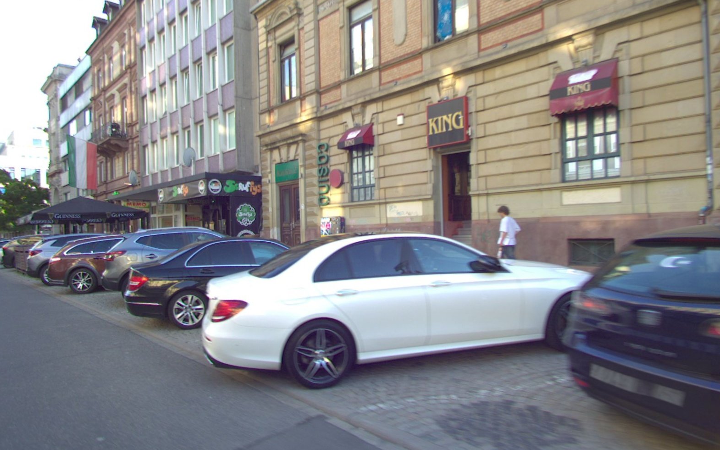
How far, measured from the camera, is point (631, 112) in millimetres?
9379

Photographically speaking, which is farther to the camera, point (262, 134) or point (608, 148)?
point (262, 134)

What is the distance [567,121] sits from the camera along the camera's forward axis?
10.3 metres

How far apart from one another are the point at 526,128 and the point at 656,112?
246 cm

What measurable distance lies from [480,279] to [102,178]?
1480 inches

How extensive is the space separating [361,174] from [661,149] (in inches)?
311

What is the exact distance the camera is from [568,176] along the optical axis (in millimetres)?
10333

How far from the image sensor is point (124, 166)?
3098 centimetres

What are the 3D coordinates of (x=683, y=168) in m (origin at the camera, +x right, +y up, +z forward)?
(5.82, 1.00, 8.81)

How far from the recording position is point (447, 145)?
490 inches

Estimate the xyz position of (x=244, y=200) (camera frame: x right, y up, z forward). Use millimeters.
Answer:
(-4634, 954, 17918)

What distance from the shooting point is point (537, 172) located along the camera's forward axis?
10.7 metres

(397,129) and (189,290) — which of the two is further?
(397,129)

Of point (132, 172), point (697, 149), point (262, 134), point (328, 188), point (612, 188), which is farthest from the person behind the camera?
point (132, 172)

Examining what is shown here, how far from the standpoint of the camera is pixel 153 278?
685 centimetres

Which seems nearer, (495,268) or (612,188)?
(495,268)

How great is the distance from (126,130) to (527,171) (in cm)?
2815

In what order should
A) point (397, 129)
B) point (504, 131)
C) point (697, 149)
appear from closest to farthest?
point (697, 149) < point (504, 131) < point (397, 129)

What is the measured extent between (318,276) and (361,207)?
10.2 meters

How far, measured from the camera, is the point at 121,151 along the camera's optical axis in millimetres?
31060

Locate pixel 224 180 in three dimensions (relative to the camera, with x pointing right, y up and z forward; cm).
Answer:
(-526, 166, 1733)

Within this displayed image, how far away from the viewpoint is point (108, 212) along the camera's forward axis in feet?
58.1

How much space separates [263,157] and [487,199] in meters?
9.73
